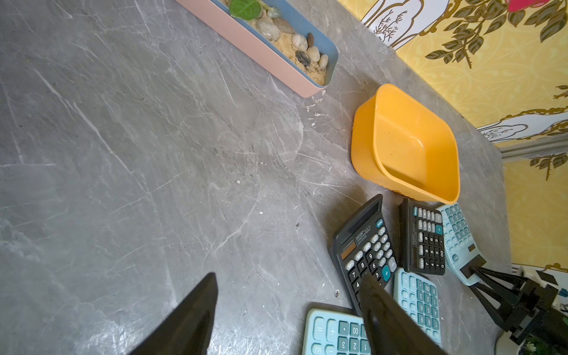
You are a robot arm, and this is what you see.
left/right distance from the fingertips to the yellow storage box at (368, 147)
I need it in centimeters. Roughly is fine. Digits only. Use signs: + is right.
13

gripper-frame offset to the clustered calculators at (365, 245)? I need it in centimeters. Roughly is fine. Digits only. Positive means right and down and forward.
(13, 15, 17)

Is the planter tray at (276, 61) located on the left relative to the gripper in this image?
yes

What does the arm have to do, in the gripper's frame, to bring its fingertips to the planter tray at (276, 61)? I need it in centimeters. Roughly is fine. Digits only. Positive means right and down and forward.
(-1, -9, 26)

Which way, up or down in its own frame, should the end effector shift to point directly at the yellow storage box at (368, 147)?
down

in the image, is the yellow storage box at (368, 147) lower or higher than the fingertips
higher

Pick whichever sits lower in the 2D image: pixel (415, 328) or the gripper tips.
pixel (415, 328)

